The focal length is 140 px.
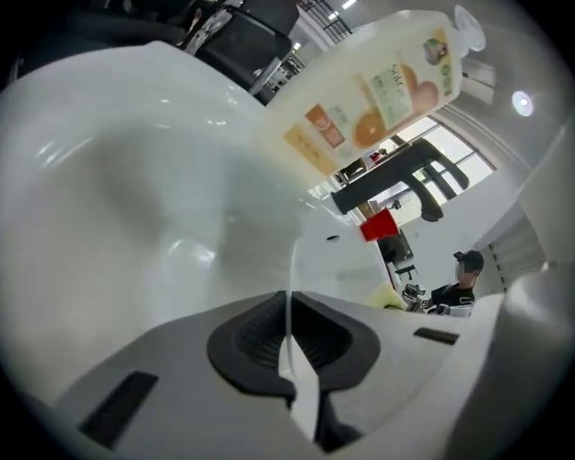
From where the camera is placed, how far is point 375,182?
182mm

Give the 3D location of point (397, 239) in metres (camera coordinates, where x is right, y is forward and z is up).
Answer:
(2.161, 2.322, -0.196)

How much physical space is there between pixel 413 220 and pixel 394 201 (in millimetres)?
728

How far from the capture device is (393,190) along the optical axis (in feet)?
11.527

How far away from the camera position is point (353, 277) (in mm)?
363

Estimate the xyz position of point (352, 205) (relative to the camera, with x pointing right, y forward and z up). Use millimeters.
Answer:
(106, 212, 40)

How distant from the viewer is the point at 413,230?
8.680 feet

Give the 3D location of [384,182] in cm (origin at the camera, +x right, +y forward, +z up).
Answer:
(14.5, 17.7, 7.1)

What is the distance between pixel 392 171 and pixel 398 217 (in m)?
4.227

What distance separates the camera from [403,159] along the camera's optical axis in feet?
0.502

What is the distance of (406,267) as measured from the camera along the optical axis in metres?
0.969

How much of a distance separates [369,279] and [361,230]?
163 millimetres

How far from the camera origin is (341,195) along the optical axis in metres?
0.213

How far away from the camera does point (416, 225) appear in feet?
8.563

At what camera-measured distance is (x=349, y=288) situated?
35.7 cm
